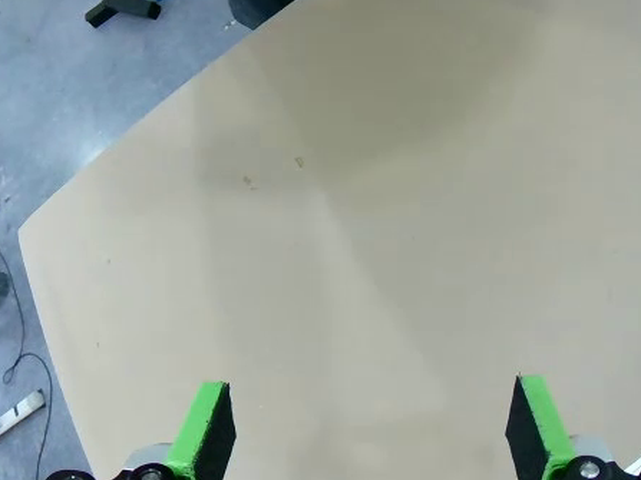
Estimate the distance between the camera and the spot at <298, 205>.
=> ~491 mm.
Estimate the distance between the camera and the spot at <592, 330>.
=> ~377 mm.
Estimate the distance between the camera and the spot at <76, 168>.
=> ~1835 mm.
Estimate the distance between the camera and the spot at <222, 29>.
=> ~1776 mm.
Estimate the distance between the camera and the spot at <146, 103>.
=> ~1800 mm.
